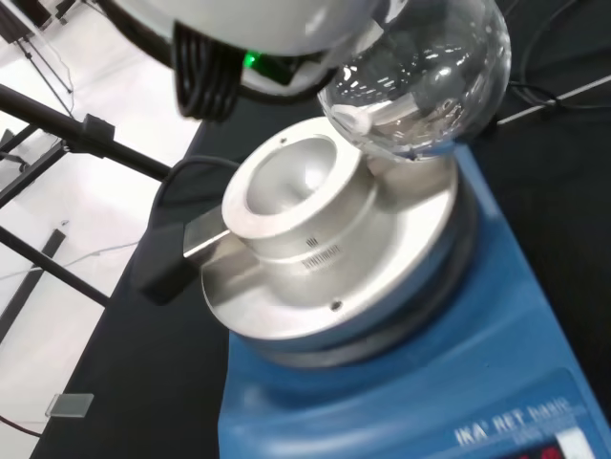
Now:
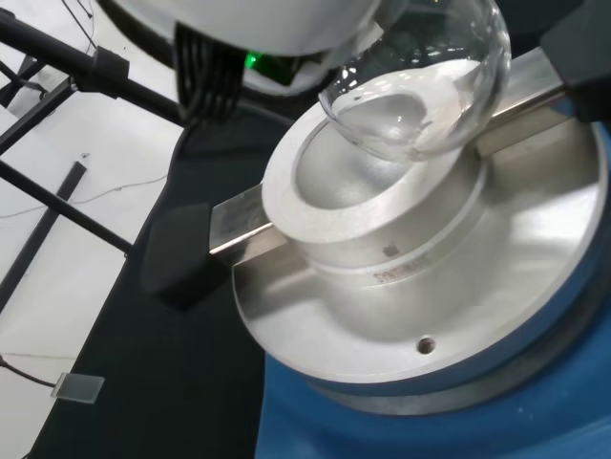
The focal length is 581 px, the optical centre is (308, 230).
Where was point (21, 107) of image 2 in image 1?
[1, 179]
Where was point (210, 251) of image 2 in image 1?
[184, 254]
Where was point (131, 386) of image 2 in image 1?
[117, 397]
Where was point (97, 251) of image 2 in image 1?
[76, 316]
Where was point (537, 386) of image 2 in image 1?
[420, 336]
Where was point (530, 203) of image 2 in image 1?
[408, 206]
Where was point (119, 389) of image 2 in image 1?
[107, 401]
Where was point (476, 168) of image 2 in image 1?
[370, 182]
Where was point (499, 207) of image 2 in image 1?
[387, 211]
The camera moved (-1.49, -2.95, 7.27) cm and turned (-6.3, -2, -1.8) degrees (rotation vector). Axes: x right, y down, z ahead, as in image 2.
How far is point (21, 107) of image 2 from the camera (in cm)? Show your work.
Match in image 1: (1, 179)
Lens distortion: small
Without the rotation = (1, 179) rotated by (6.3, 2, 1.8) degrees = (24, 106)
Shift in x = 24 - 21 = 3 px, too small to triangulate
Depth by eye ~ 328.6 cm
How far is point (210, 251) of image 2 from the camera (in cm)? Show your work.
Match in image 1: (184, 254)
Lens distortion: small
Without the rotation = (184, 254) rotated by (6.3, 2, 1.8) degrees = (205, 187)
Shift in y = 187 - 251 = -64 px
Pixels from centre = 187 - 230 = -43 px
Depth = (focal length * move down - pixels from centre * move ahead) / shift = (581 * (-2.95) - (-43) * 7.27) / (-64) = (-1713.95 - (-312.61)) / (-64) = -1401.34 / (-64) = 21.9 cm
